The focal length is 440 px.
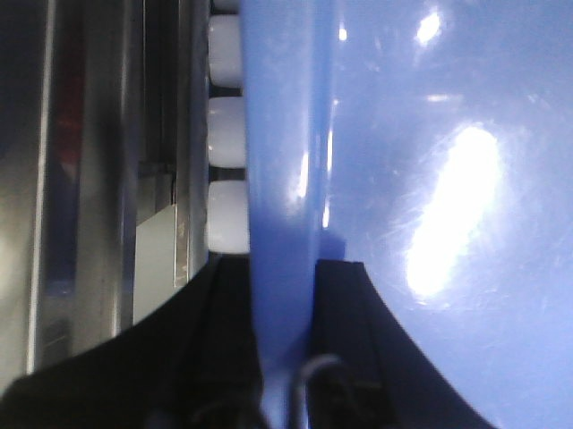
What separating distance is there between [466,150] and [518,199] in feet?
0.08

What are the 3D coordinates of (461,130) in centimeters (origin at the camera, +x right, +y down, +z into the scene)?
(6.0, -2.1, 14.2)

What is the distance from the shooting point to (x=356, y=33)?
136 millimetres

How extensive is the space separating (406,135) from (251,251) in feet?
0.26

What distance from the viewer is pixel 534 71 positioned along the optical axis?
139 mm

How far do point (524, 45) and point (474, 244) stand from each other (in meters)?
0.07

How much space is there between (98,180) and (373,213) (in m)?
0.11

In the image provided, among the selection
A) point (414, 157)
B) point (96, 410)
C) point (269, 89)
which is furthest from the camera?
point (414, 157)

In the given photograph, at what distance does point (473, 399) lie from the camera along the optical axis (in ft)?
0.53

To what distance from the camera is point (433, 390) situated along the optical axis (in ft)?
0.22

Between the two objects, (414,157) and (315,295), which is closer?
(315,295)

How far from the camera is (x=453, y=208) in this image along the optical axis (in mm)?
147

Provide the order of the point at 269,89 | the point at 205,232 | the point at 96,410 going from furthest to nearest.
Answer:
the point at 205,232 → the point at 269,89 → the point at 96,410

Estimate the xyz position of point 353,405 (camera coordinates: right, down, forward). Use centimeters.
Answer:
(1.2, 3.2, 6.8)

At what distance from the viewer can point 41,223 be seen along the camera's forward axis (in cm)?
16.3

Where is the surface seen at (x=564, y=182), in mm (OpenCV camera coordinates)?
(93, -4, 144)

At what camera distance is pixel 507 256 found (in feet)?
0.49

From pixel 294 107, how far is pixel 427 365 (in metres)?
0.05

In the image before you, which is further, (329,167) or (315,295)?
(329,167)

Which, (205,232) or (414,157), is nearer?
(414,157)

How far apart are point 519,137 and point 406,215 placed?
0.04 m

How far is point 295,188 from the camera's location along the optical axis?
0.279 ft

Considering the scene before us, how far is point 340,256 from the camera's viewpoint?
15.4 cm
